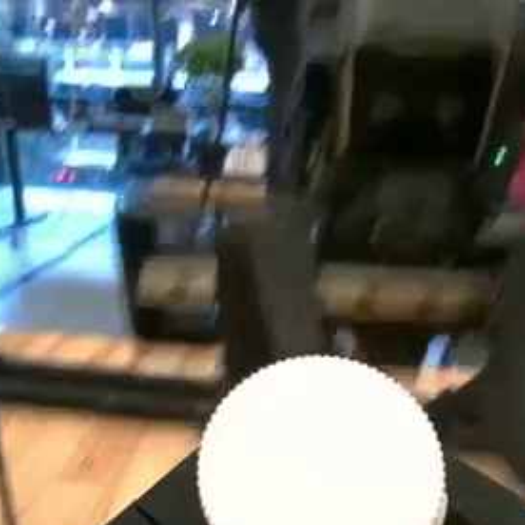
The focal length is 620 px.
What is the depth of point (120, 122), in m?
3.696
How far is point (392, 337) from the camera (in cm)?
20.9
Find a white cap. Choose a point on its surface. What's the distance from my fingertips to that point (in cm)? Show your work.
Where the fingertips would meet: pixel (308, 456), depth ≈ 11.0 cm
White cap: pixel (324, 497), depth ≈ 6.0 cm
Forward = object depth - fingertip depth = 6.0 - 11.0 = -5.0 cm
Right of the fingertips ≈ -0.3 cm
Down from the fingertips ≈ -0.5 cm
Total distance = sqrt(forward^2 + right^2 + down^2) = sqrt((-5.0)^2 + (-0.3)^2 + (-0.5)^2) = 5.0 cm
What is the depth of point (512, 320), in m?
0.158
